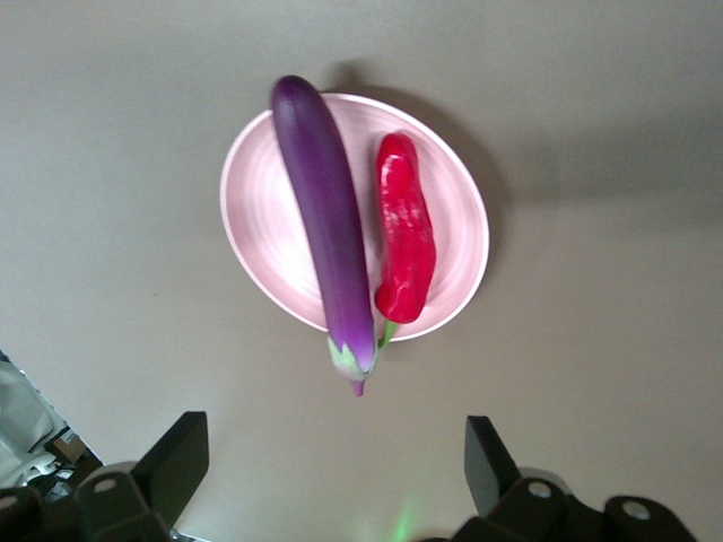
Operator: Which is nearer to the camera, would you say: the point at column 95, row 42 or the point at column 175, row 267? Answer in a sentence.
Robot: It's the point at column 95, row 42.
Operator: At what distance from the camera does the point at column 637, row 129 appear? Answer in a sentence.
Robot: I'd estimate 24.2 centimeters.
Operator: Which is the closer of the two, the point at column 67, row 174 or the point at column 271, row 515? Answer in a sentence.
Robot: I'd say the point at column 67, row 174.
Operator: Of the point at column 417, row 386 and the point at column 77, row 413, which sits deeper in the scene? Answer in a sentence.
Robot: The point at column 77, row 413 is the farther one.
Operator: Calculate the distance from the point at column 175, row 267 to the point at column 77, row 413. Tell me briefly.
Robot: Somewhere around 45.7 centimeters.
